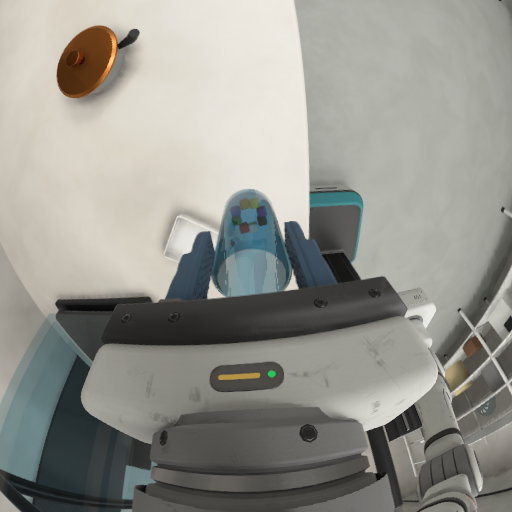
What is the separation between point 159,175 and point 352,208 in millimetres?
1030

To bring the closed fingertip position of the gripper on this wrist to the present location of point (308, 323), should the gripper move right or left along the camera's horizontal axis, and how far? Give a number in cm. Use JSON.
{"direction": "right", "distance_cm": 2.2}

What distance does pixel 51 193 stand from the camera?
440mm

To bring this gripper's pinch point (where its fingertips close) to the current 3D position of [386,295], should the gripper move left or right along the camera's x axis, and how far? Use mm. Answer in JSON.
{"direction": "right", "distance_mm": 52}

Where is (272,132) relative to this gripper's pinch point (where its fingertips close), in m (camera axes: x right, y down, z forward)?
(0.041, -0.252, 0.263)

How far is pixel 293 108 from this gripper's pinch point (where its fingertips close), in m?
0.391

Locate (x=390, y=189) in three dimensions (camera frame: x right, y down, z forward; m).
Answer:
(0.973, -0.481, 1.356)

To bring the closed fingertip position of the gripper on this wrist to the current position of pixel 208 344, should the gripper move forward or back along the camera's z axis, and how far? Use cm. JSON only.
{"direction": "back", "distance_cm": 9.9}

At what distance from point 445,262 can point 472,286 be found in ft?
3.791

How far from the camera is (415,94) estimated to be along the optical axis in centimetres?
95.6

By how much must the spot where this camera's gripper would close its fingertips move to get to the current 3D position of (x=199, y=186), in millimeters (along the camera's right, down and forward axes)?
(-125, -147, 321)

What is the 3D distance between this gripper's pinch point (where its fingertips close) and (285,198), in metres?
0.377

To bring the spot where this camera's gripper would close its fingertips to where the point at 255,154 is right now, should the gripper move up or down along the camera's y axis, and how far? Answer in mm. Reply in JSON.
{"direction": "up", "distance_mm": 209}

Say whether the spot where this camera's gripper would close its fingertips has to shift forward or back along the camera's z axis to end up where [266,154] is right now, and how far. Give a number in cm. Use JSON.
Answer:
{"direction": "forward", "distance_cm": 29.0}

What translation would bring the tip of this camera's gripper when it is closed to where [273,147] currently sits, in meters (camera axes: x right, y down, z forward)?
(0.044, -0.224, 0.282)

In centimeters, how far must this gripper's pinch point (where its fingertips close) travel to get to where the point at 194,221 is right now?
37.8

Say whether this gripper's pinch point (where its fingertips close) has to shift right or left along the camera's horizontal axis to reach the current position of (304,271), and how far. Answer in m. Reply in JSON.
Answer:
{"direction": "right", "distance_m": 0.029}

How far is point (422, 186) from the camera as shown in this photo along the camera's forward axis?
1.336m

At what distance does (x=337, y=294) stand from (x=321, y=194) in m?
1.191

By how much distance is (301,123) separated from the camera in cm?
41.6
